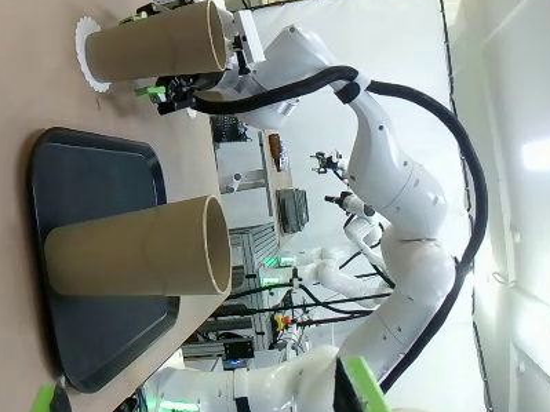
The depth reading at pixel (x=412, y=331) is 0.69 m.
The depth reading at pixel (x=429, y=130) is 3.55 m.
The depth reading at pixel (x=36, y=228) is 0.39 m.
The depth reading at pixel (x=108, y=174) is 0.58 m.
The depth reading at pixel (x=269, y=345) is 2.45 m.
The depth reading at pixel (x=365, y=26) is 3.45 m.
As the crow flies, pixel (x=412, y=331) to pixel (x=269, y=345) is 1.85 m.
